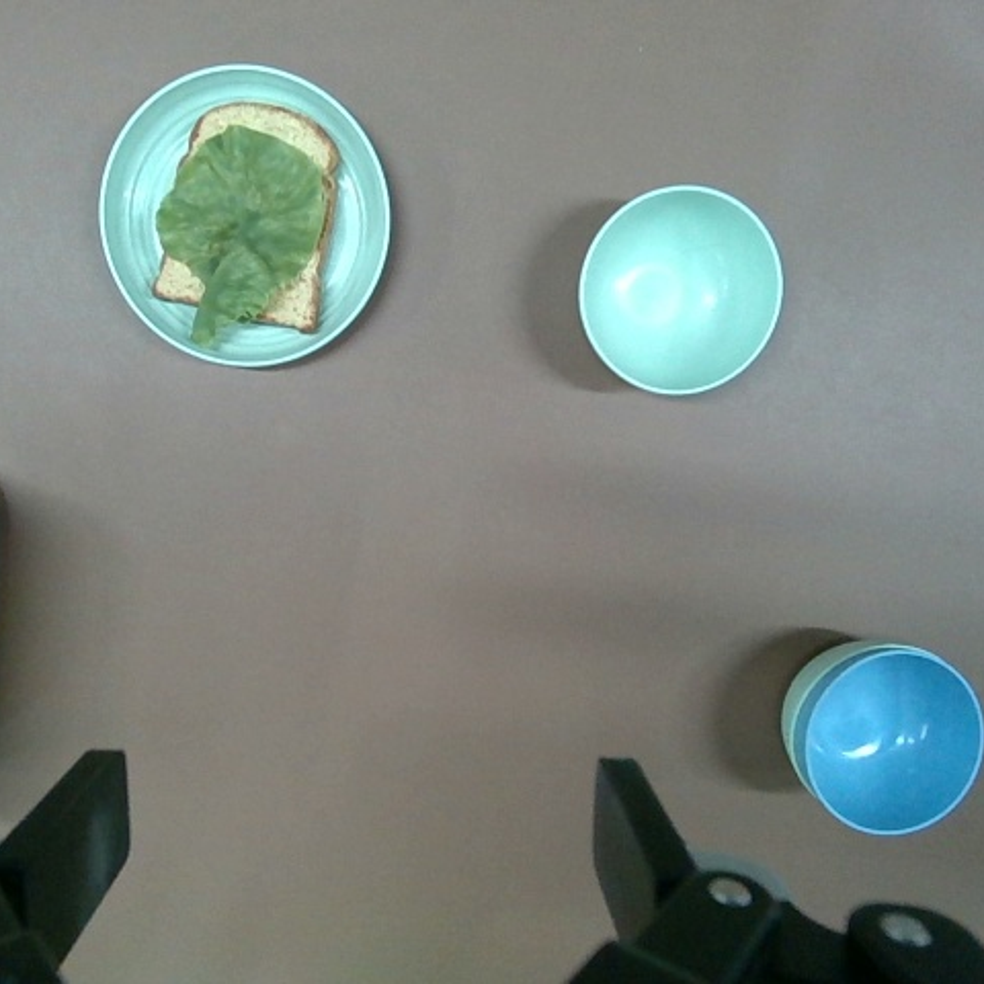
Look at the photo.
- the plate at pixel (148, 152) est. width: 20.0 centimeters
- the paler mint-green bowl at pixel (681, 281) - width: 13.3 centimeters
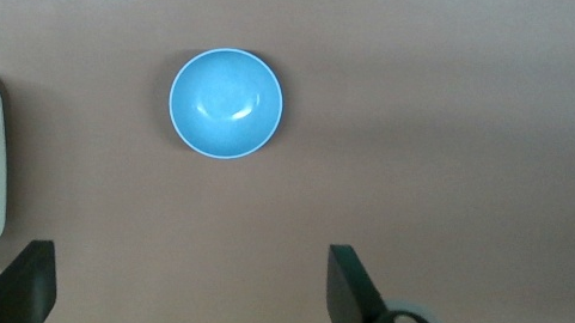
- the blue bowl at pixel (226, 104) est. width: 13.5 centimeters
